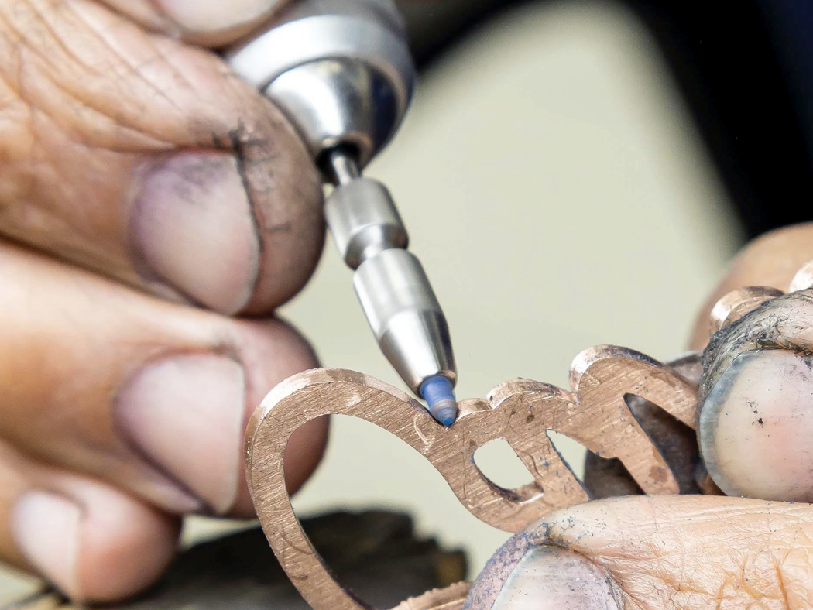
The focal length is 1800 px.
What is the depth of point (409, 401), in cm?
11.6
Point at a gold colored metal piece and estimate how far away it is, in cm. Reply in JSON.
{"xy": [462, 475], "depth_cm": 12.0}
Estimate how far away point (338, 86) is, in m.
0.13
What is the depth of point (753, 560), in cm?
11.5
